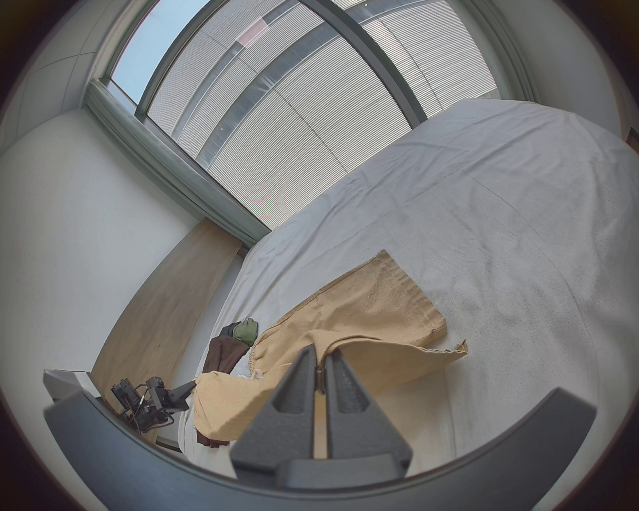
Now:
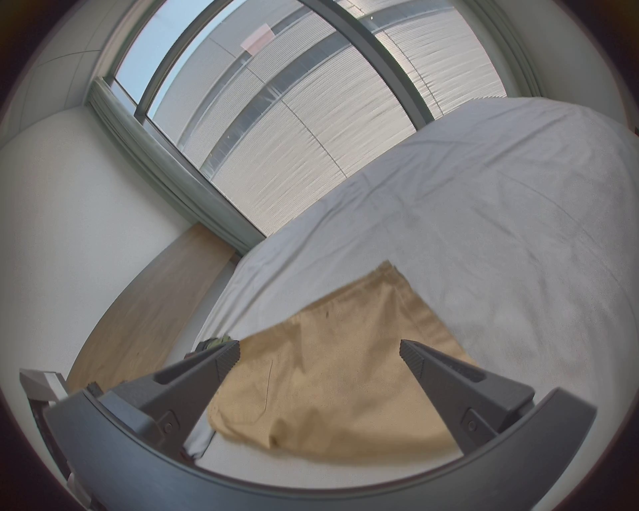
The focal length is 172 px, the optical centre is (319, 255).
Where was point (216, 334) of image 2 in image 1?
[237, 319]
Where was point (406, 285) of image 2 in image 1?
[397, 266]
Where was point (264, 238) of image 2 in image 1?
[269, 230]
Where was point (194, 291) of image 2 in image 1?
[208, 283]
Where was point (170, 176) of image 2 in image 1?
[177, 175]
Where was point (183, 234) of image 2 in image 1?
[193, 230]
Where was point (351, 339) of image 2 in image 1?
[360, 305]
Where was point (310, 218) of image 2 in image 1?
[315, 212]
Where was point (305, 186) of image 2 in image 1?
[308, 182]
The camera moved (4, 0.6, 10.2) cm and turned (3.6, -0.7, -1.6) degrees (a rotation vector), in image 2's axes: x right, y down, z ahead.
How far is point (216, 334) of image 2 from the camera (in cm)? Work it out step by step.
Match in image 1: (237, 319)
Lens distortion: too large to triangulate
Depth: about 58.9 cm
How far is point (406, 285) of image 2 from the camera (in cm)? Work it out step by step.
Match in image 1: (397, 266)
Lens distortion: too large to triangulate
Depth: about 22.6 cm
